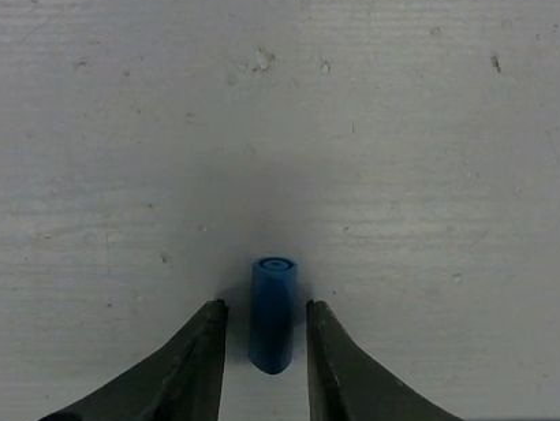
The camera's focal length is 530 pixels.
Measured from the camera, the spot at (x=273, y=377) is 6.3in away.
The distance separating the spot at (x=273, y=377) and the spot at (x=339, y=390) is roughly 3.1in.
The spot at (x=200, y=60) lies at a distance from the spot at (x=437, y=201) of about 2.9in.
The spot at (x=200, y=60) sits 5.1in from the camera.
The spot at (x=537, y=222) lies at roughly 5.9in from the camera.
